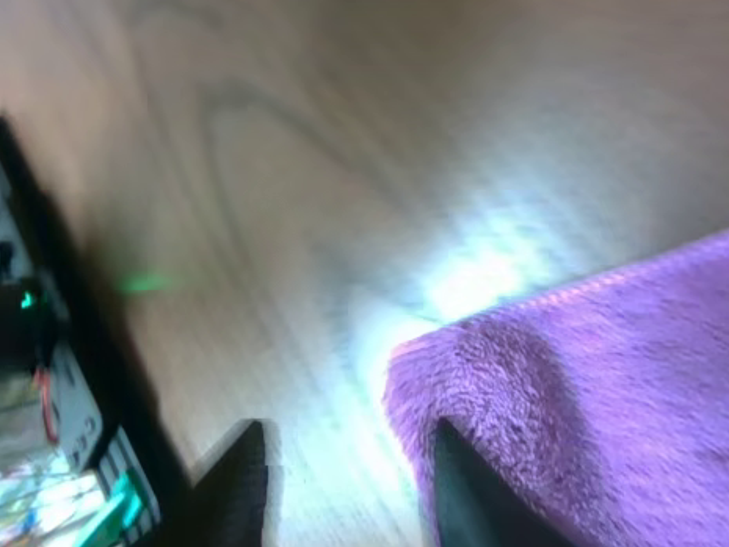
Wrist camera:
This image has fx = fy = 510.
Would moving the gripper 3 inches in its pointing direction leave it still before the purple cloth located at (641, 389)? nope
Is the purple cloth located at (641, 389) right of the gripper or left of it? Pretty sure it's right.
